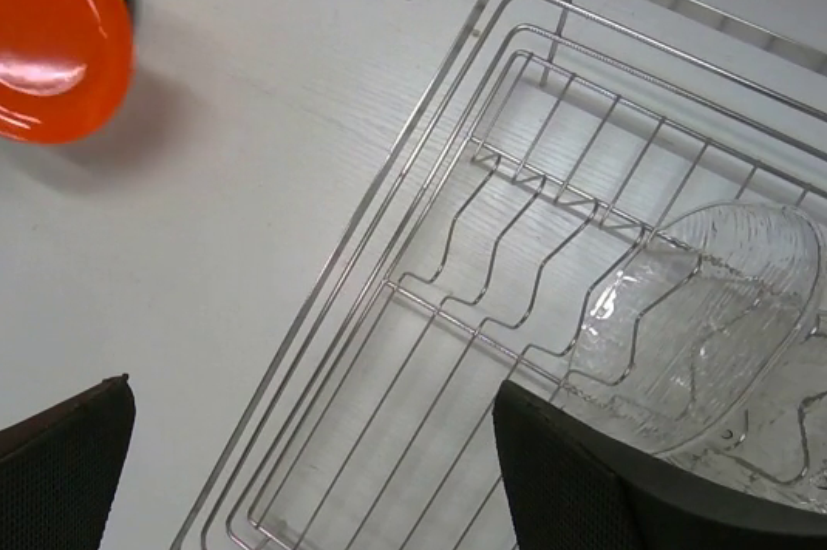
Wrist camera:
Hey, if someone wanted to slide the orange plate near [30, 50] so it lines up with the gripper, would they push it right or left in the photo?
Options: left | right
right
Is the gripper located right or left of the dish rack near [595, 104] in the camera view?
Options: left | right
left
